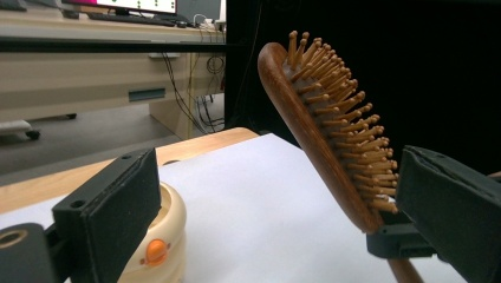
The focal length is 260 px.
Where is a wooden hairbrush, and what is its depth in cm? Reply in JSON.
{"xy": [310, 85], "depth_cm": 13.1}
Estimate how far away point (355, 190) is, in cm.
14.1
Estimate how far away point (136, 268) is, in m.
0.199
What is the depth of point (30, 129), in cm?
152.3
